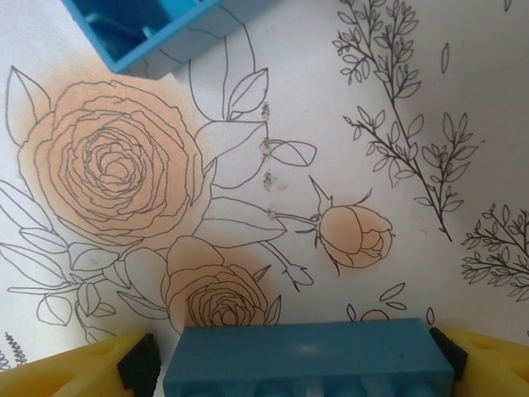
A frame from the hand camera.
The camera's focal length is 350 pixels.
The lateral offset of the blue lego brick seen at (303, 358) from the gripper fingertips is 0.1 inches right.
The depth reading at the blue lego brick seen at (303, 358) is 3.1 inches.
